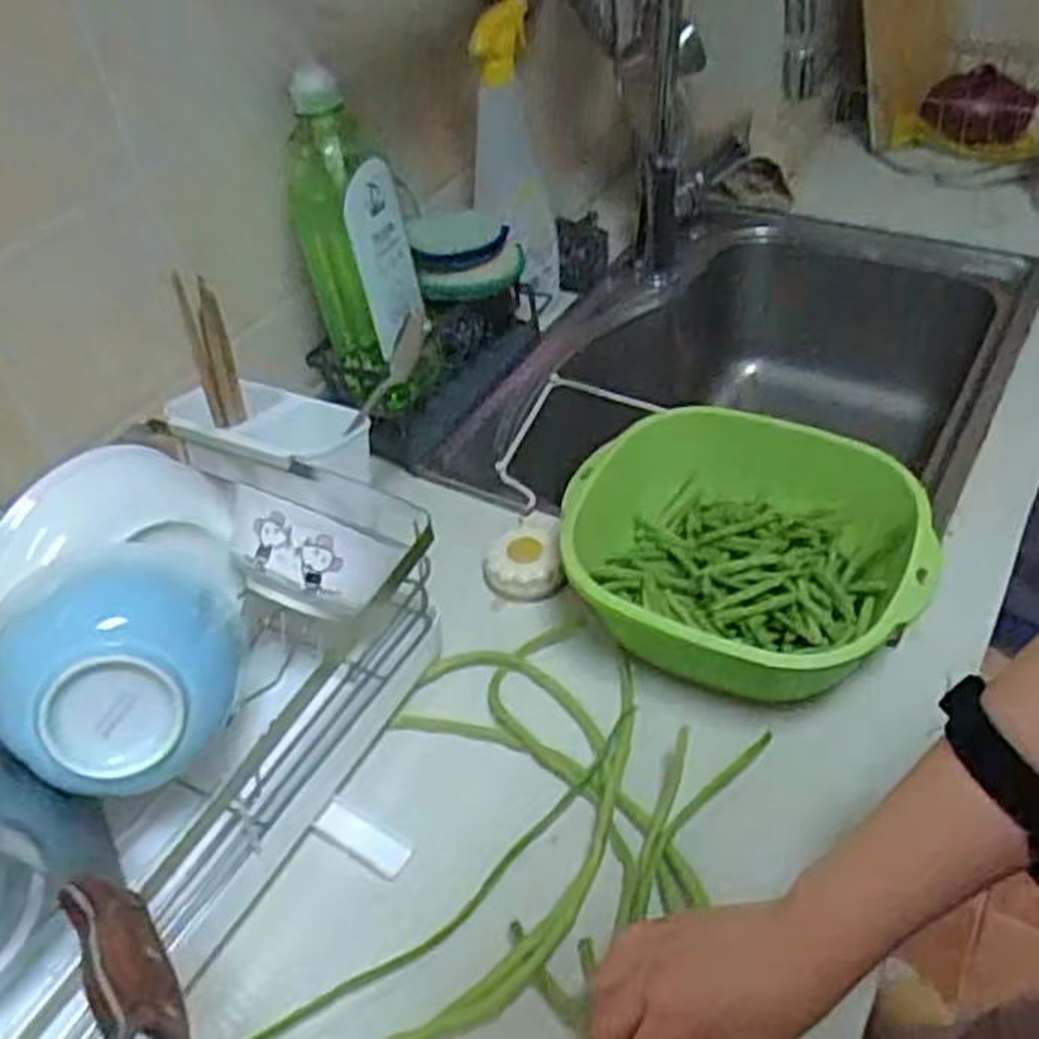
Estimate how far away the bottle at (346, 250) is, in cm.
75.0
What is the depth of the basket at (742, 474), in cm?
65.9
